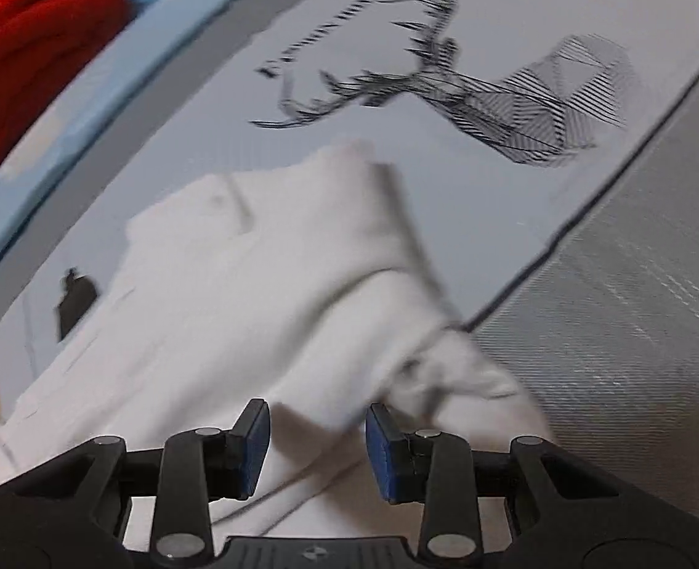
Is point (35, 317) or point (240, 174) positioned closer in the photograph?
point (240, 174)

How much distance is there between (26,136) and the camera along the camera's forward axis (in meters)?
0.509

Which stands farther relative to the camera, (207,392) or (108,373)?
(108,373)

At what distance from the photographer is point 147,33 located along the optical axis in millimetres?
470

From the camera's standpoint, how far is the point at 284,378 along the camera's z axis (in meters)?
0.165

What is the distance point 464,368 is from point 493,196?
10.3 centimetres

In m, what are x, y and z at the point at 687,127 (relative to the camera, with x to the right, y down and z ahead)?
(0.180, -0.084, 0.185)

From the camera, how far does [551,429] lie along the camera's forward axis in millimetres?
163

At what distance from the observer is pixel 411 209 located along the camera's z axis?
234 mm

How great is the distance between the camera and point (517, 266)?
0.199m

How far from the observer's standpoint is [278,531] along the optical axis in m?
0.189

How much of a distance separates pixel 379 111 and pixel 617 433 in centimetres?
22.1

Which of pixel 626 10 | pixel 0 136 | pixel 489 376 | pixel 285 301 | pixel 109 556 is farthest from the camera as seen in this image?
pixel 0 136

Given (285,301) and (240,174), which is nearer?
(285,301)

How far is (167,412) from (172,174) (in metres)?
0.231

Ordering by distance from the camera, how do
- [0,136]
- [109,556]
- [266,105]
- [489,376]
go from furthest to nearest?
[0,136], [266,105], [489,376], [109,556]

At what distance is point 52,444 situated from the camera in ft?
0.917

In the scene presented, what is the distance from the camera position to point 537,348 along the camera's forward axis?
0.593 feet

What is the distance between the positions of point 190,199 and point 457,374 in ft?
0.790

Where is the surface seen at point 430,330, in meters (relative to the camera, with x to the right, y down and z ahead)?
(0.028, 0.015, 0.156)

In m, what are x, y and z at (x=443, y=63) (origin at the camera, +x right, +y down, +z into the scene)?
(0.062, -0.142, 0.269)

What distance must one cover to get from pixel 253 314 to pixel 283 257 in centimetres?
2.6

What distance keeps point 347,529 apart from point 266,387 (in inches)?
2.97
